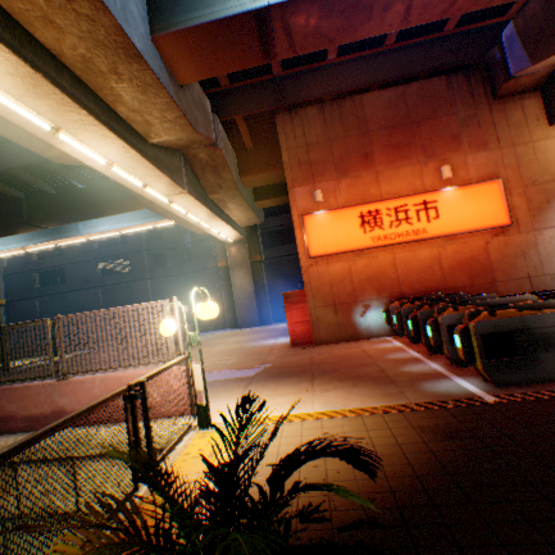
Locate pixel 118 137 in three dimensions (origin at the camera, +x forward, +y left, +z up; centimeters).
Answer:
(914, 380, 334)

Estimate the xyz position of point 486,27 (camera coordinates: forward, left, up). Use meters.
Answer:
(15.19, -7.36, 9.01)

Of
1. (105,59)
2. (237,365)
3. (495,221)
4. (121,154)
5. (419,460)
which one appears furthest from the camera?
(495,221)

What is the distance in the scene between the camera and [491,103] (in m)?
15.0

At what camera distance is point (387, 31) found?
968 cm

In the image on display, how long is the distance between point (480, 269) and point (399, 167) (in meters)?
4.44

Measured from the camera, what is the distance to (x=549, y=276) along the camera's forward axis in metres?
14.8

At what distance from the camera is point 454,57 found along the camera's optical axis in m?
15.2

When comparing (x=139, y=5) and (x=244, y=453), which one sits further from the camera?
(x=139, y=5)

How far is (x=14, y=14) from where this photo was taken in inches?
220

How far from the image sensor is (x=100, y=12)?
5.96 m

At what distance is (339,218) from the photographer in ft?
49.5

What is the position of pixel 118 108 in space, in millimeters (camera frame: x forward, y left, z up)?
(8970, 3745, 3983)

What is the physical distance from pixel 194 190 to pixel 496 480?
544 inches

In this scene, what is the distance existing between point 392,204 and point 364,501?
1403cm

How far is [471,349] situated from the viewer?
7515 mm

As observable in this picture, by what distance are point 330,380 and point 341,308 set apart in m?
6.20

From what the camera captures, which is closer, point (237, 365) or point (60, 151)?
point (60, 151)

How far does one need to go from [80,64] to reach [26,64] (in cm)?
140

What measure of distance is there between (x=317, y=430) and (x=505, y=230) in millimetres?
11912

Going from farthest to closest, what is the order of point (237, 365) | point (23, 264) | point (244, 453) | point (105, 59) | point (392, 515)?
1. point (23, 264)
2. point (237, 365)
3. point (105, 59)
4. point (392, 515)
5. point (244, 453)

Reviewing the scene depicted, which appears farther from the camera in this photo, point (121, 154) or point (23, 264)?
point (23, 264)

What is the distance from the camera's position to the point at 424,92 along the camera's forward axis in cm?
1520
